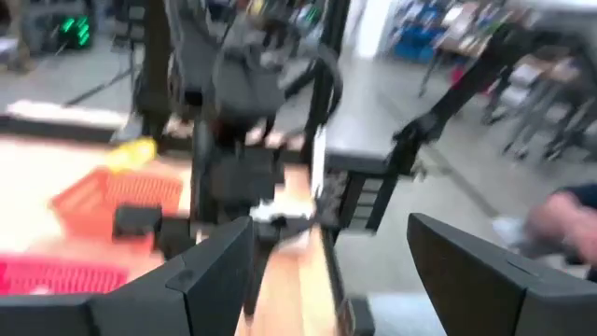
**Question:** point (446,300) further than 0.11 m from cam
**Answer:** No.

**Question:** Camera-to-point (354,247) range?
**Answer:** 1.80 m.

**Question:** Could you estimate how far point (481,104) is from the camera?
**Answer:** 4.61 m.

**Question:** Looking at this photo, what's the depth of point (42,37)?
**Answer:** 3.70 m.

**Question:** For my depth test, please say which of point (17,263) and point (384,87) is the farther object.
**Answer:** Point (384,87).

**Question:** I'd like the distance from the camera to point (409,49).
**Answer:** 5.11 m.

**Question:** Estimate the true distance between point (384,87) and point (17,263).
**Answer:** 5.32 m.

